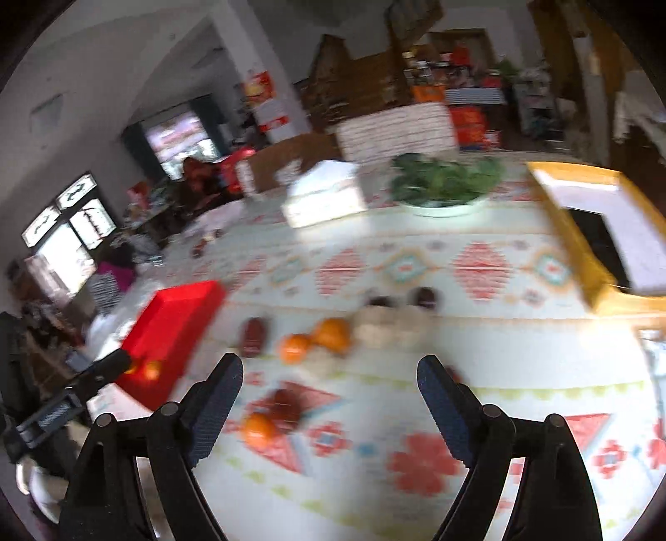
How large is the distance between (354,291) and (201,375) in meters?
0.226

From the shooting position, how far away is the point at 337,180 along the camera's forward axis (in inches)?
17.51

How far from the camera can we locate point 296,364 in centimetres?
23.5

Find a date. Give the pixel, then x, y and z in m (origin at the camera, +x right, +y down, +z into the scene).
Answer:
(285, 403), at (-0.037, 0.098, 0.199)

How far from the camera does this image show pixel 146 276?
2.464ft

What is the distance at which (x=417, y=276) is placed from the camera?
28.3 cm

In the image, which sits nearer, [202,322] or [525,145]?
[202,322]

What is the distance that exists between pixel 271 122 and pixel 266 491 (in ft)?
9.601

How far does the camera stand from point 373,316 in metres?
0.224

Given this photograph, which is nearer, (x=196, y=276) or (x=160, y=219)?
(x=196, y=276)

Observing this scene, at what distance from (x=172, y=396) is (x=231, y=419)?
0.123 metres

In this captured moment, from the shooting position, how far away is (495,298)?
21.8 cm

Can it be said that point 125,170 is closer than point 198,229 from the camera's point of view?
No

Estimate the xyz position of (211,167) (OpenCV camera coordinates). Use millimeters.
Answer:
(-1752, -1798, 3226)

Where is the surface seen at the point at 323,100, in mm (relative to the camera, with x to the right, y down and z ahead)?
(-85, -2746, 3023)

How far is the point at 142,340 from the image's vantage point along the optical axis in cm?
41.7

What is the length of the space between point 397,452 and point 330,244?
12.40 inches

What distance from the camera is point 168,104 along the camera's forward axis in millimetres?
3753
